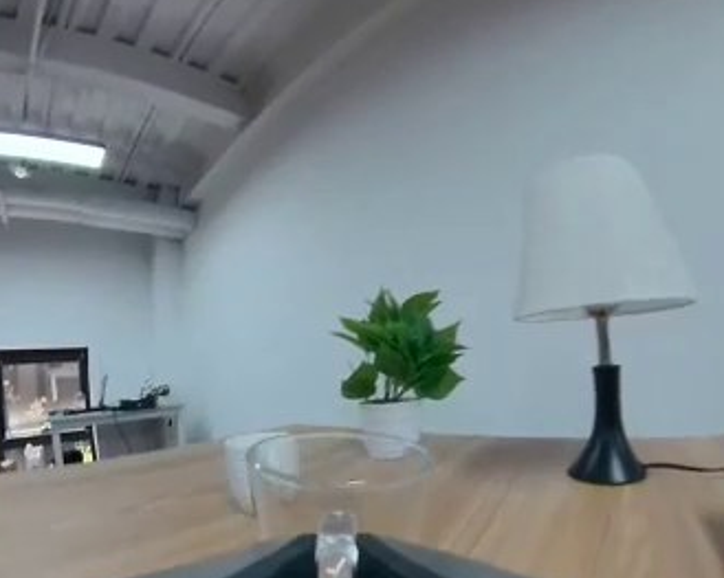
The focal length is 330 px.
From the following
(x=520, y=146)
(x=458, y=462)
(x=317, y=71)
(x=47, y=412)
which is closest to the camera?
(x=458, y=462)

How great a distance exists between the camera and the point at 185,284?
2974 mm

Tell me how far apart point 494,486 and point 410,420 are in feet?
0.554

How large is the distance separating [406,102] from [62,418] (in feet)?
8.876

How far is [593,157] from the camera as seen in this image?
1.103 feet

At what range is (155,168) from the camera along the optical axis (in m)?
2.925

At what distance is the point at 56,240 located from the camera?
2562mm

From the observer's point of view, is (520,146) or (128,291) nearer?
(520,146)

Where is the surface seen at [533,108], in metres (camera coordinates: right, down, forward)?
(0.598, -0.652, 1.100)

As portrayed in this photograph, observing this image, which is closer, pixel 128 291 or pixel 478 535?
pixel 478 535

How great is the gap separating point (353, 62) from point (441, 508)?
81.74 inches

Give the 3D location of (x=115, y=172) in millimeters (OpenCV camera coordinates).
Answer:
(-2341, -1258, 2793)

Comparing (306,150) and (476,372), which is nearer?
(476,372)

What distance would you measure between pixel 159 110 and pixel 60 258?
171.1 cm

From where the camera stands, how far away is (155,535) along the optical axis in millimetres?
229

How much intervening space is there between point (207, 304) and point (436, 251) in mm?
2025

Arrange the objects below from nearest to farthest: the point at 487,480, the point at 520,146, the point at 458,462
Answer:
the point at 487,480 < the point at 458,462 < the point at 520,146

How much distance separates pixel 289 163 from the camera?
2.011 meters

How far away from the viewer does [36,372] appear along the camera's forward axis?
222.5 cm

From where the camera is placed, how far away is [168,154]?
110.91 inches

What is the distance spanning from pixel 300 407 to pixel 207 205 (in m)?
2.049

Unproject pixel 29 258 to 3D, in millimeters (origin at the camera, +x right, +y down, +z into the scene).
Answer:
(-3087, -481, 2343)

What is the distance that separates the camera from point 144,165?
285.3 centimetres
